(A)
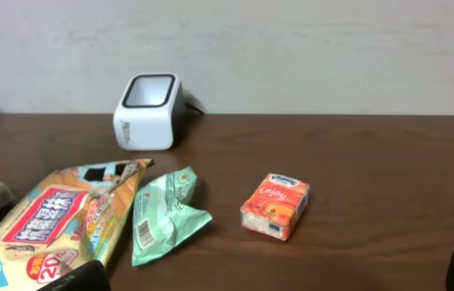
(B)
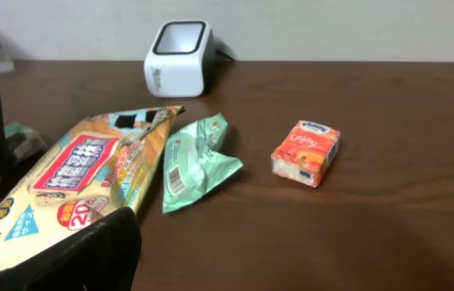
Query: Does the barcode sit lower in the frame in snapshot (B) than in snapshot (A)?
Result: no
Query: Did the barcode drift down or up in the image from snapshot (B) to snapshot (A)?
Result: down
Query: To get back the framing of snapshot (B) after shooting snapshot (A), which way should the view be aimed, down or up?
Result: down
